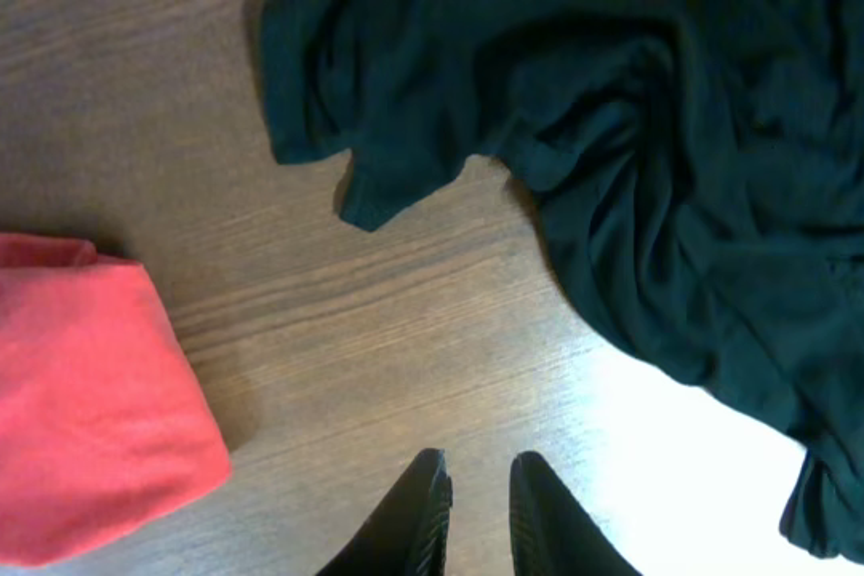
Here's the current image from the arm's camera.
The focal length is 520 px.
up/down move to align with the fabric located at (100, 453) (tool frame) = down 11.2cm
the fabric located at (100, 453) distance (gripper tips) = 25.4cm
